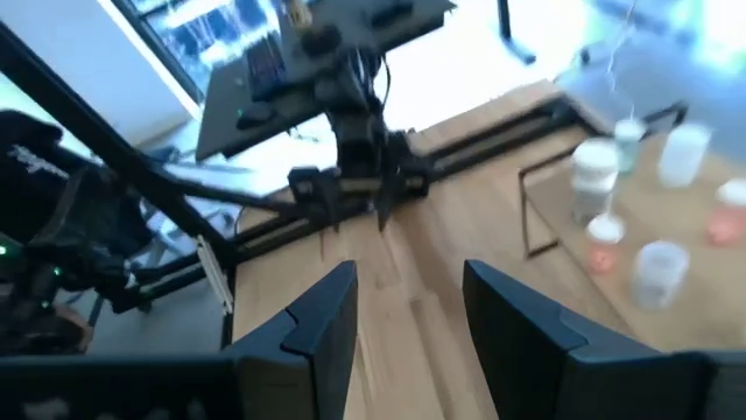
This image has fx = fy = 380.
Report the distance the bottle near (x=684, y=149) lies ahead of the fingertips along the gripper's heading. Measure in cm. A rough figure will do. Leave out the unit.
27
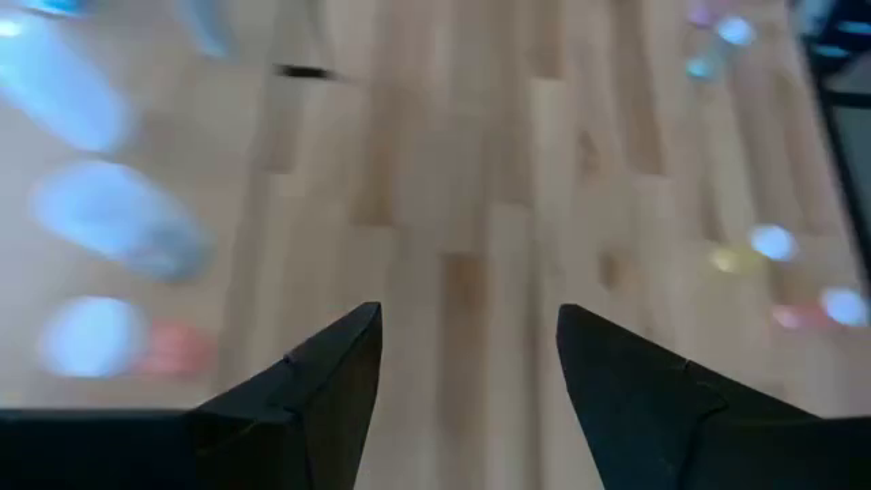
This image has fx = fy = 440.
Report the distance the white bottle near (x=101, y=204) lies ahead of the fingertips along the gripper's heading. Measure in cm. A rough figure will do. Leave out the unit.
9
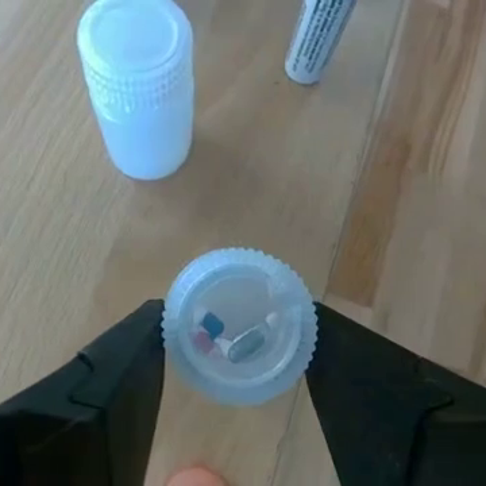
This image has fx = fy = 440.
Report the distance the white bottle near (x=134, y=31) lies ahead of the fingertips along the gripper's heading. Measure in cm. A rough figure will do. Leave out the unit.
4
